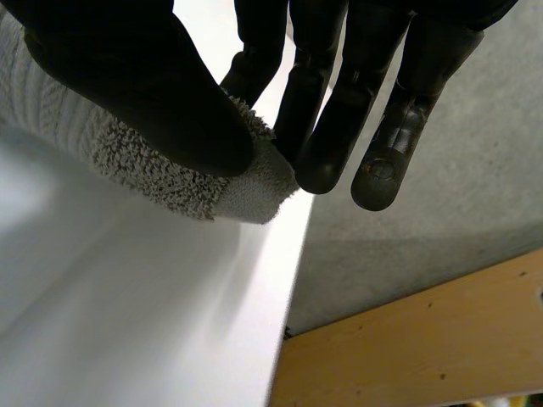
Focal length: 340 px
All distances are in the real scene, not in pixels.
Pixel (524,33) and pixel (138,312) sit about 66 cm from each other.
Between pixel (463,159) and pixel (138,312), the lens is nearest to pixel (138,312).
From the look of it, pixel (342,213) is 80 cm from the camera.
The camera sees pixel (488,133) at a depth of 61 cm.
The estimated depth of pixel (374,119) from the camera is 66 cm.
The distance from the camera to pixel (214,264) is 22 cm.
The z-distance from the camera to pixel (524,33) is 51 cm.
